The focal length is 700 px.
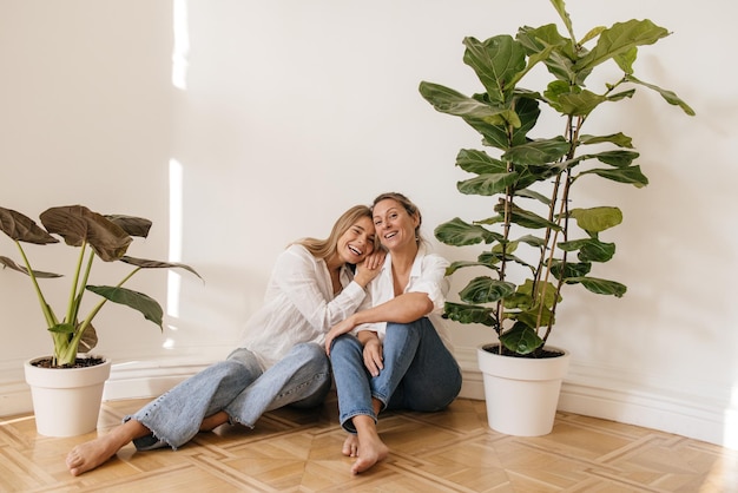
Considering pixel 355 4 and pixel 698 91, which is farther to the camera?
pixel 355 4

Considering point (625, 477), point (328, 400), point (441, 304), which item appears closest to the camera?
point (625, 477)

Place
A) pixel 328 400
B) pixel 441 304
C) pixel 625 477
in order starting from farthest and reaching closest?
pixel 328 400 → pixel 441 304 → pixel 625 477

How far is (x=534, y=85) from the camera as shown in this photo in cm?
283

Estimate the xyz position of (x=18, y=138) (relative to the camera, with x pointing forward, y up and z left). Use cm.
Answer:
(261, 40, 131)

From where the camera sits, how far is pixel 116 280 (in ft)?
9.37

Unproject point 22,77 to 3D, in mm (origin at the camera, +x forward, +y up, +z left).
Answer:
(2615, 635, 1298)

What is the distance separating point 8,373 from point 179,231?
0.84 metres

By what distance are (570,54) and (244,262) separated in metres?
1.60

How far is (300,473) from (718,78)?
6.37 ft

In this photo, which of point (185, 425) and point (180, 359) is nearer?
point (185, 425)

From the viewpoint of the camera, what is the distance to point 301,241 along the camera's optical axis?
2.70 m

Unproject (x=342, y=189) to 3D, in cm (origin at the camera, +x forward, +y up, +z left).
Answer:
(310, 25, 12)

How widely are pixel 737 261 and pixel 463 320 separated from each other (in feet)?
3.24

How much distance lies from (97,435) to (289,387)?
2.12 feet

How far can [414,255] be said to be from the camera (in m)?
2.69

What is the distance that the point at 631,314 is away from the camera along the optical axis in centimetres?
266

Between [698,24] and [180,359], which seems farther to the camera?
[180,359]

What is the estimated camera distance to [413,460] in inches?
84.5

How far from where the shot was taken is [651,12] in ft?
8.41

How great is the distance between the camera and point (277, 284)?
270 centimetres

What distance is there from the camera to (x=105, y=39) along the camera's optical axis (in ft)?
9.14

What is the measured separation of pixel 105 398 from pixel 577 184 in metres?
2.05
